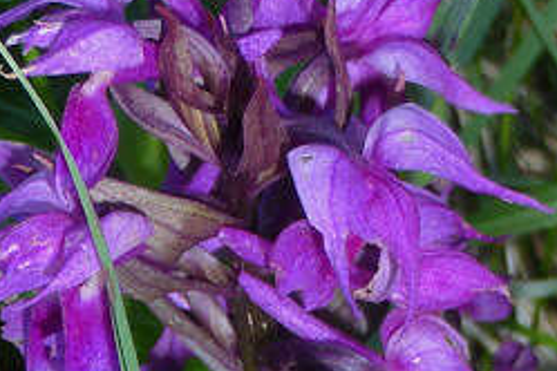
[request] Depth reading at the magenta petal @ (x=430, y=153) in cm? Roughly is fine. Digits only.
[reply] 15
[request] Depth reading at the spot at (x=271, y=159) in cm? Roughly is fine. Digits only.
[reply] 15
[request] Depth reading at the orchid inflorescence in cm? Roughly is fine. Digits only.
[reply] 16
